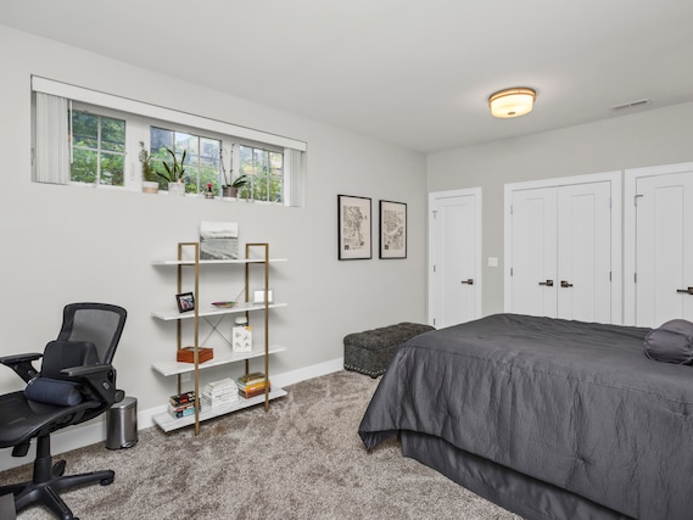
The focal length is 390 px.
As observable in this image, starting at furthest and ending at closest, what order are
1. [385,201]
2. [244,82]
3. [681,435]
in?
[385,201] → [244,82] → [681,435]

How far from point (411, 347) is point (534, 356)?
740 mm

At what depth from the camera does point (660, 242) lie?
3576 mm

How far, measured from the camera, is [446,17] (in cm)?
224

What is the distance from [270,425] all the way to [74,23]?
9.63ft

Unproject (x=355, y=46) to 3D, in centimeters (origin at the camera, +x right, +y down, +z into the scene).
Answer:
(6, -142, 258)

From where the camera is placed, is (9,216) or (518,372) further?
(9,216)

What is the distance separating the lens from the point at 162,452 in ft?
8.46

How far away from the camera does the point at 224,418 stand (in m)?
3.08

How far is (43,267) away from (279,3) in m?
2.19

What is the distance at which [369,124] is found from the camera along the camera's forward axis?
13.6 ft

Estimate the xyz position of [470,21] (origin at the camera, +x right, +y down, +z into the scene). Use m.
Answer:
(0.74, -1.41, 2.28)

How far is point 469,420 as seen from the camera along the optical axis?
205 cm

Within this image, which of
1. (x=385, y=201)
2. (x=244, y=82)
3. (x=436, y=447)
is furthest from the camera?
(x=385, y=201)

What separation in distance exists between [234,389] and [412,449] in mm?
1522

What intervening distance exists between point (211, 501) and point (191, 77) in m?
2.94

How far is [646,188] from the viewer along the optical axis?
365 cm

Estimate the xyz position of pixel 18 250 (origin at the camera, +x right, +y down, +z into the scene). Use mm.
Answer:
(-2027, -61, 2466)

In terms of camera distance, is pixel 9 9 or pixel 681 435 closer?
pixel 681 435

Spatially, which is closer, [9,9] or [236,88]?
[9,9]

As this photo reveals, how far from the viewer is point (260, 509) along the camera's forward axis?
199cm

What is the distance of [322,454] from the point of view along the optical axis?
2.51 m

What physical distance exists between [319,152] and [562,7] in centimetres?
246
